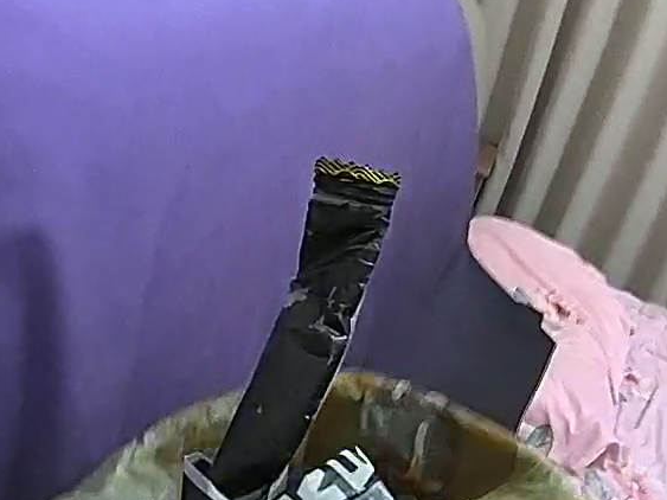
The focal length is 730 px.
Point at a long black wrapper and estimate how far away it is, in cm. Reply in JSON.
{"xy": [348, 212], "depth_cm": 13.1}
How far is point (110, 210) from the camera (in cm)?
29.8
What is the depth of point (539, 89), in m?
1.367
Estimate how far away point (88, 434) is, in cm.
30.5
